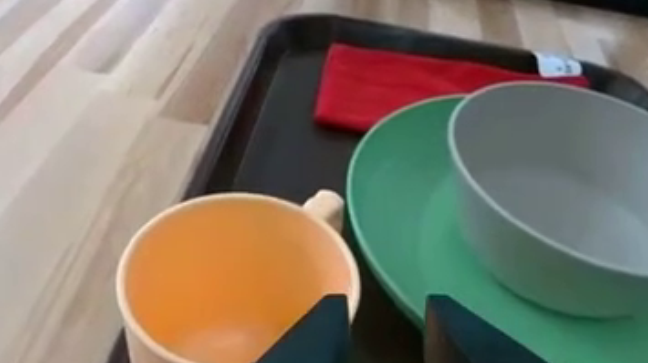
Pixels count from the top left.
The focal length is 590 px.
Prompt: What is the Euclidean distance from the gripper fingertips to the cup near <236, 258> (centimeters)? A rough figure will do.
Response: 16

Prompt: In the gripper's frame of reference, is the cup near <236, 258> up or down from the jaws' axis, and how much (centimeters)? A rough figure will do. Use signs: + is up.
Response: -5

